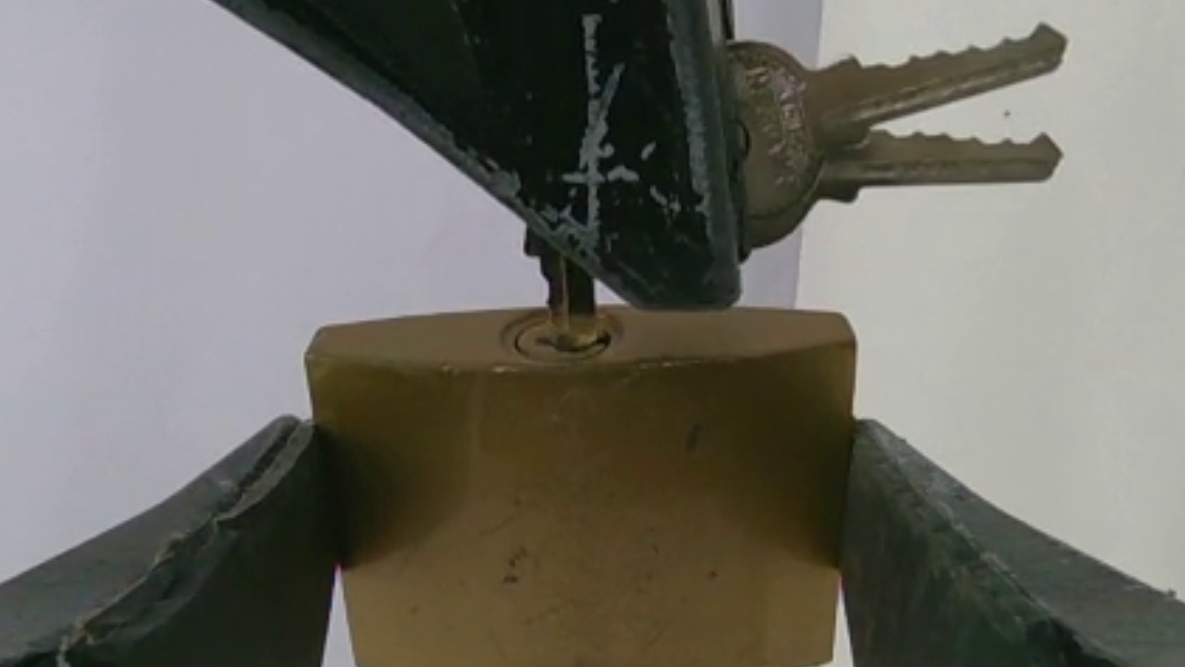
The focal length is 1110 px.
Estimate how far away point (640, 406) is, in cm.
13.0
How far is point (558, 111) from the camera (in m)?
0.113
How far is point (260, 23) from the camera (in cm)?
10.9
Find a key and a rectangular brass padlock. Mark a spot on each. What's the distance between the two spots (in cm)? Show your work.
Key: pixel (812, 144), depth ≈ 12.1 cm
Rectangular brass padlock: pixel (606, 519), depth ≈ 13.6 cm
Difference in the image plane ≈ 4.9 cm
Depth difference = 13.6 − 12.1 = 1.5 cm
Distance = √(difference in the image plane² + depth difference²) = √(4.9² + 1.5²) = 5.1 cm
